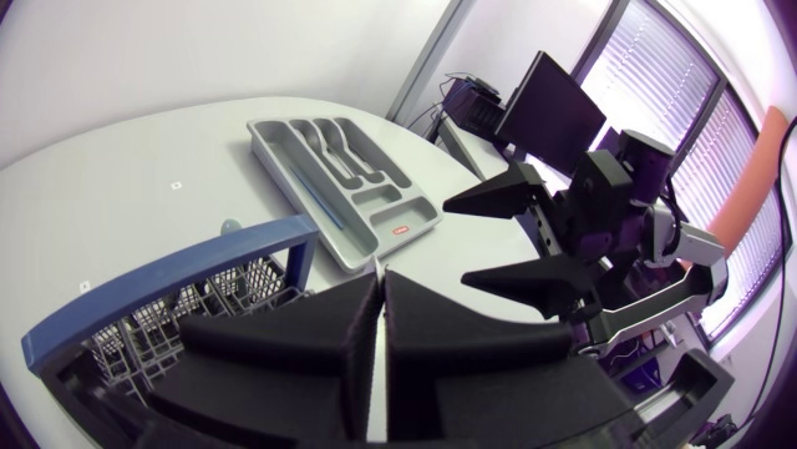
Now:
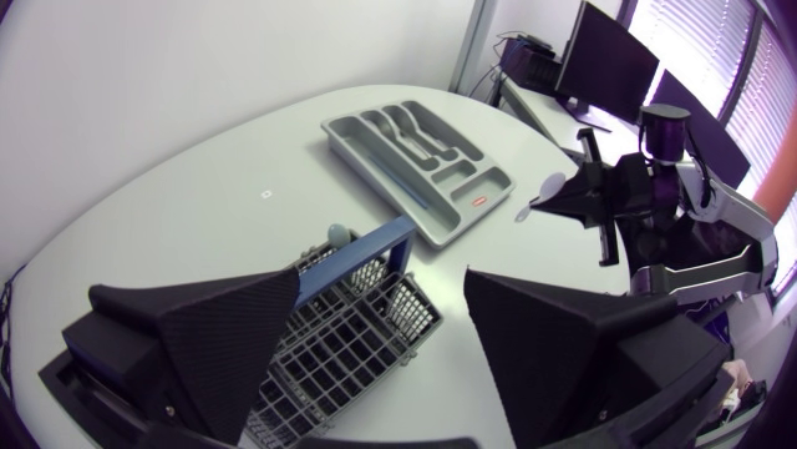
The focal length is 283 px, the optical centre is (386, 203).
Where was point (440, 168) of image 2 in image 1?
[362, 189]
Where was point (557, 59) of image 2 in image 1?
[502, 105]
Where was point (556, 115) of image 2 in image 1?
[491, 159]
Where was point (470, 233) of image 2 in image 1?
[386, 262]
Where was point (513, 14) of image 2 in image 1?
[466, 57]
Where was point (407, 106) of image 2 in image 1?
[340, 123]
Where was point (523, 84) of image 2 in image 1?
[463, 125]
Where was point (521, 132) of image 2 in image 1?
[453, 169]
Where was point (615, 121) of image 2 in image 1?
[550, 173]
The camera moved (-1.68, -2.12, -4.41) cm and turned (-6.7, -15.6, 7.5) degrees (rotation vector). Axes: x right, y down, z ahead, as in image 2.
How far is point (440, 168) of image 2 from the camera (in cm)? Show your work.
In image 1: (362, 189)
Lens distortion: small
With the camera's turn undone = (362, 189) rotated by (6.7, 15.6, -7.5) degrees = (436, 153)
Parallax in y = 153 - 168 = -15 px
Pixels from centre = 153 - 203 = -50 px
Depth = (focal length * move down - pixels from centre * move ahead) / parallax = (283 * (-2.12) - (-50) * (-4.41)) / (-15) = (-599.96 - 220.5) / (-15) = -820.46 / (-15) = 54.7 cm
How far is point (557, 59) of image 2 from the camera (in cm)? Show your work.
In image 1: (502, 105)
Lens distortion: too large to triangulate
Depth by eye ≈ 109.3 cm
